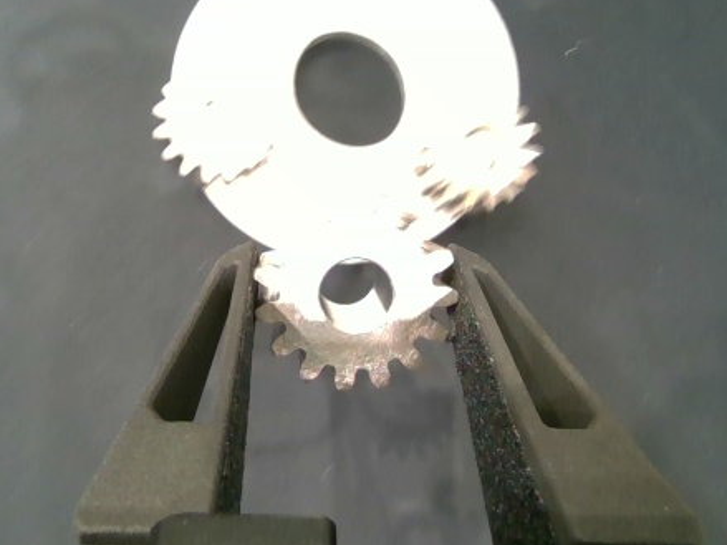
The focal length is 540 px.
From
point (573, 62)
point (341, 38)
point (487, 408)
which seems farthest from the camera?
point (573, 62)

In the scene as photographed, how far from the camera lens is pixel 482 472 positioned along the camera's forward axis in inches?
3.72

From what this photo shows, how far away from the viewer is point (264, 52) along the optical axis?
20.9cm

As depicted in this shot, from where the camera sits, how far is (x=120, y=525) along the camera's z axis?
2.39 inches

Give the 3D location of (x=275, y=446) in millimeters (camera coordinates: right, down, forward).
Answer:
(-36, 72, 217)

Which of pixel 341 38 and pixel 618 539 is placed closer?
pixel 618 539

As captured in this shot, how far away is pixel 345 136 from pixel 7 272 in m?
0.148

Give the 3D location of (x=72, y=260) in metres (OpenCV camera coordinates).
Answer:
(-0.118, -0.005, 0.205)

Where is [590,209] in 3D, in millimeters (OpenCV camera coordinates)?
(97, -27, 245)

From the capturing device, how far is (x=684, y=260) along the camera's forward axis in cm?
25.1

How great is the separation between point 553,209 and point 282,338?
17.1cm

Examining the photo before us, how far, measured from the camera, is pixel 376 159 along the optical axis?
217mm

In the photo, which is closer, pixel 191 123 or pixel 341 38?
pixel 191 123

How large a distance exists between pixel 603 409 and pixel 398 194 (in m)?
0.144

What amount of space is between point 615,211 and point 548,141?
4.2 cm

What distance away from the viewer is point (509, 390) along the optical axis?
0.282ft

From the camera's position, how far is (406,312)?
10.9 centimetres

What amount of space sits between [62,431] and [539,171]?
0.226 m

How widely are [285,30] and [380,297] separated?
141 mm

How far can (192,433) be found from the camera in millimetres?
71

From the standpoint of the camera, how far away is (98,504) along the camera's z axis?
0.204 feet

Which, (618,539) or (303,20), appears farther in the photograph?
(303,20)

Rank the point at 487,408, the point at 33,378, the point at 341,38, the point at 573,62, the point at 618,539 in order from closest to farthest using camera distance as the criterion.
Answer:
the point at 618,539 → the point at 487,408 → the point at 33,378 → the point at 341,38 → the point at 573,62
